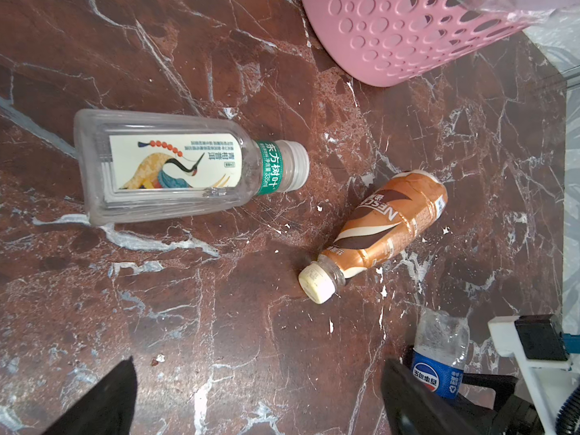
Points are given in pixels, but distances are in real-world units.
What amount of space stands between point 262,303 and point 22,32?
0.825 ft

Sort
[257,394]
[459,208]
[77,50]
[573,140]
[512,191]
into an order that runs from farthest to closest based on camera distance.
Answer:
[573,140] → [512,191] → [459,208] → [257,394] → [77,50]

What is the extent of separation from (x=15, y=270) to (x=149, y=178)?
0.109 meters

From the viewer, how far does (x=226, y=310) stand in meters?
0.224

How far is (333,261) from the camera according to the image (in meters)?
0.248

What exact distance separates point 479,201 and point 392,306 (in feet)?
0.783

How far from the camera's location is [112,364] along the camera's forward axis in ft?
0.577

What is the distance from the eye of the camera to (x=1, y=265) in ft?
0.480

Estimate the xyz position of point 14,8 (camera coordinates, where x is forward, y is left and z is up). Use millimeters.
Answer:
(157, 178, 126)

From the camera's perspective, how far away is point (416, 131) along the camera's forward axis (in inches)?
14.85

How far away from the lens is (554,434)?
0.809 ft

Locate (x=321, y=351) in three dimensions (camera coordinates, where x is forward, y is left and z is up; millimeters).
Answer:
(275, -30, -126)

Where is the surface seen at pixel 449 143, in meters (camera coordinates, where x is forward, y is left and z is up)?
(0.418, -0.223, 0.098)

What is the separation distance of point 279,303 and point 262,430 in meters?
0.104

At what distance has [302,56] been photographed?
281mm

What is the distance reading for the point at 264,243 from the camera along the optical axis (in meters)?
0.247

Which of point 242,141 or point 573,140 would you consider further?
point 573,140

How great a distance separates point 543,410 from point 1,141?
0.448 m

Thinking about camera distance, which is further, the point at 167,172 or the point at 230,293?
the point at 230,293

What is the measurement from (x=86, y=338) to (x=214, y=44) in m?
0.237

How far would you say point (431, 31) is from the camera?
0.238 meters

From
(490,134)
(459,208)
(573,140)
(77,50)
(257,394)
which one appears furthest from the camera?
(573,140)

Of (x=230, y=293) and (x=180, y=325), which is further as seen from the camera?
(x=230, y=293)
